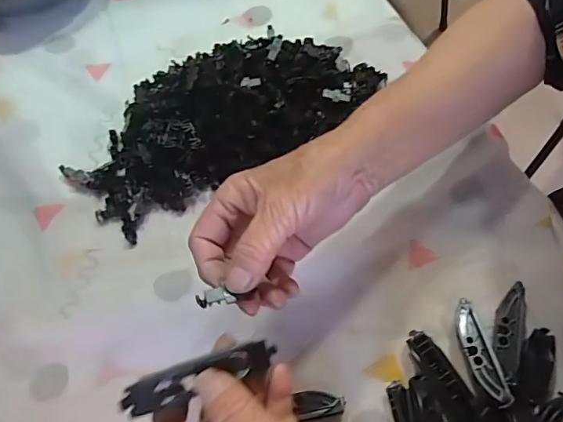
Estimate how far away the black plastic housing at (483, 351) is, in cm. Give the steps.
Edge pixels: (458, 307), (507, 407)
Actual size ≈ 8.3 cm
Apparent size = sqrt((507 - 458)^2 + (407 - 307)^2) = 111 px
Focal length ≈ 440 px
Distance = focal length * actual size / apparent size = 440 * 8.3 / 111 = 32.9 cm
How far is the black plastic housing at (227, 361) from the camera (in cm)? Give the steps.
Edge pixels: (120, 408), (276, 352)
Actual size ≈ 8.9 cm
Apparent size = sqrt((276 - 120)^2 + (408 - 352)^2) = 166 px
Distance = focal length * actual size / apparent size = 440 * 8.9 / 166 = 23.6 cm
